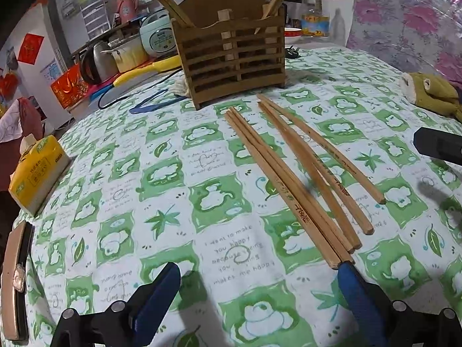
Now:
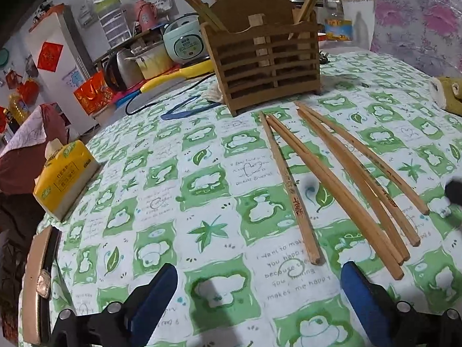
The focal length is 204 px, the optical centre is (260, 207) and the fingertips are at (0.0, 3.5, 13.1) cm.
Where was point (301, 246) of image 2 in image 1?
[248, 233]
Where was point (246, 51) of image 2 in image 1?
[212, 46]
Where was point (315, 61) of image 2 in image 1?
[280, 55]
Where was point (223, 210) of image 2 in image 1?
[177, 200]
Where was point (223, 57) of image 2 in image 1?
[189, 52]
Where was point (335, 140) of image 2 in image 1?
[290, 131]
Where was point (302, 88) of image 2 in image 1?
[266, 81]
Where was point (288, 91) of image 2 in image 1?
[252, 84]
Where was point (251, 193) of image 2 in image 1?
[204, 183]
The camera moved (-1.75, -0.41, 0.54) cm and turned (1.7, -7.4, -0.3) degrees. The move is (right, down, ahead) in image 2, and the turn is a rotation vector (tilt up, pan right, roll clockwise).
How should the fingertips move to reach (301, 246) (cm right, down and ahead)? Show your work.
In image 1: (248, 233)
Lens distortion: small
Corrected for the turn = (248, 233) rotated by (-1.7, 7.4, 0.3) degrees = (274, 239)
Parallax in x = 274 - 301 = -27 px
Pixels from centre = 274 - 260 = 14 px
Depth = (focal length × move right - pixels from centre × move ahead) / parallax = (204 × (-1.75) - 14 × 0.54) / (-27) = (-357 - 7.56) / (-27) = -364.56 / (-27) = 13.5 cm
Right of the camera = (x - centre x) × depth / focal length = (301 - 260) × 13.5 / 204 = 2.7 cm
Down from the camera = (y - centre y) × depth / focal length = (246 - 207) × 13.5 / 204 = 2.6 cm
Offset = (right, down, depth) - fingertips = (2.7, 2.6, 13.5) - (0.0, 3.5, 13.1) = (2.7, -0.9, 0.4) cm
Would closing now pinch that exact spot? maybe
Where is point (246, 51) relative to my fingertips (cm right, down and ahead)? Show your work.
In image 1: (212, 46)
Lens distortion: too large to triangulate
Estimated depth ≈ 19.2 cm
Right of the camera ≈ -1.7 cm
Down from the camera ≈ -18.8 cm
Offset = (right, down, depth) - fingertips = (-1.7, -18.8, 19.2) - (0.0, 3.5, 13.1) = (-1.7, -22.3, 6.1) cm
Would closing now pinch that exact spot? no
